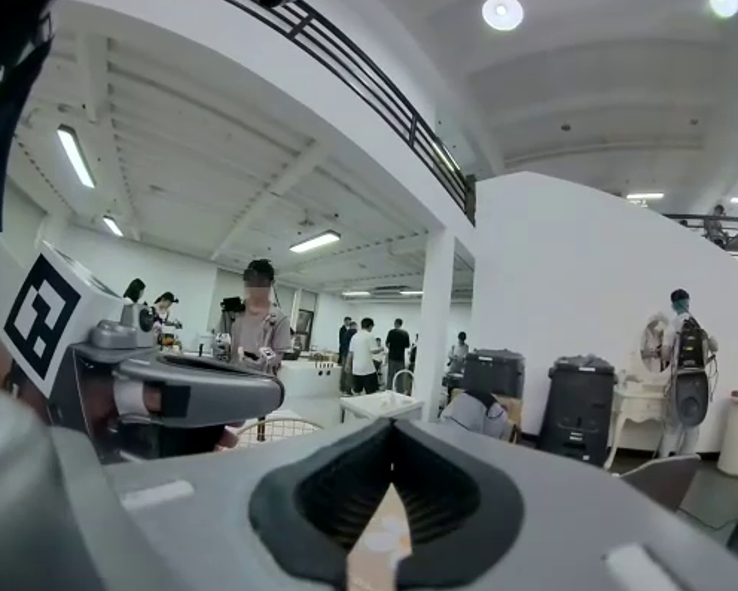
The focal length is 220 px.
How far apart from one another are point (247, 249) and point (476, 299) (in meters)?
4.57

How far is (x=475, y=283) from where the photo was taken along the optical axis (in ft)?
9.51

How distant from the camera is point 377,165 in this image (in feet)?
5.30

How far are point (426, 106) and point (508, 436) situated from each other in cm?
415.4

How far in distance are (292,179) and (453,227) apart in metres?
1.80

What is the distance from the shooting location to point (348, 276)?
18.078 feet

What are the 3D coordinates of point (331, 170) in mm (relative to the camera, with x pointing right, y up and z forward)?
(-392, 1243, 2094)

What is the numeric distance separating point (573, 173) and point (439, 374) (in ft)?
21.84

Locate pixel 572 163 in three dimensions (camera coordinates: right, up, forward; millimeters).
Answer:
(5243, 3648, 4099)

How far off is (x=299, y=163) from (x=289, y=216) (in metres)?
1.38

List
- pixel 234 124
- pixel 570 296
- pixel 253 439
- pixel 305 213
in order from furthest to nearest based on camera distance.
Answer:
pixel 305 213 > pixel 570 296 > pixel 234 124 > pixel 253 439

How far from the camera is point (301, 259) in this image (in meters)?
4.92

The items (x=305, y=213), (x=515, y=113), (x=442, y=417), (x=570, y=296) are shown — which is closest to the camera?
(x=442, y=417)

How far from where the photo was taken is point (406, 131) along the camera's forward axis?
7.288 feet

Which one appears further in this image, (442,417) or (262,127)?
(262,127)

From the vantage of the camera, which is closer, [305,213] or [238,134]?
[238,134]

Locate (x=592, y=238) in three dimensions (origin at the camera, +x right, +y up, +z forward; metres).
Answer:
(2.650, 0.732, 1.909)

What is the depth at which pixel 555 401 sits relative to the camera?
140.1 centimetres

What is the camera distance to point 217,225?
346.3cm

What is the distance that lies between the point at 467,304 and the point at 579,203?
3662mm

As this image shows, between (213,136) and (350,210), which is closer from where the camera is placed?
(213,136)

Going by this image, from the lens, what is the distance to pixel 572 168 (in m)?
4.20

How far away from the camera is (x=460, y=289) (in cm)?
558.3
